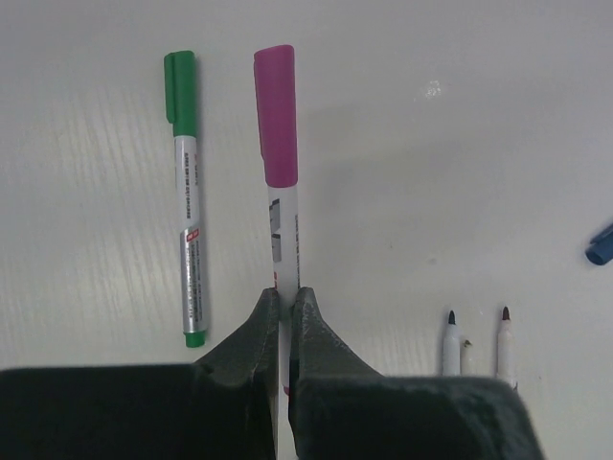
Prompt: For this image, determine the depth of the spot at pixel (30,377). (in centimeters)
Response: roughly 3.3 cm

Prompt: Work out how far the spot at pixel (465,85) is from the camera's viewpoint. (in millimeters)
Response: roughly 202 mm

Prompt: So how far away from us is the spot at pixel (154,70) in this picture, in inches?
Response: roughly 7.1 in

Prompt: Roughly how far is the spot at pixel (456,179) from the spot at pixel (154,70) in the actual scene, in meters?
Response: roughly 0.164 m

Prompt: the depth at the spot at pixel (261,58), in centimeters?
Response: roughly 10.3 cm

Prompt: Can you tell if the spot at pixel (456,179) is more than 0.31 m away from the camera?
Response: nope

